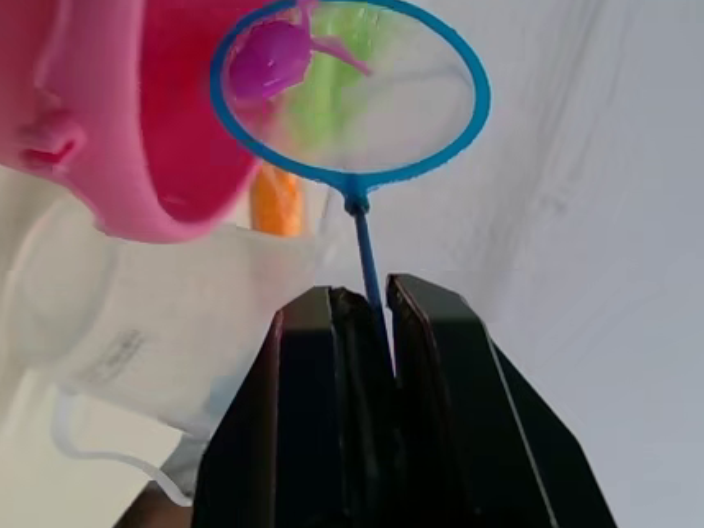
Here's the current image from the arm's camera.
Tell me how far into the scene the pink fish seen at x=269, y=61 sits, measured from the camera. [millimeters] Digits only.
171

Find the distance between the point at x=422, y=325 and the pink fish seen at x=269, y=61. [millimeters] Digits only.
120

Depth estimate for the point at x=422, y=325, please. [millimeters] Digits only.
73

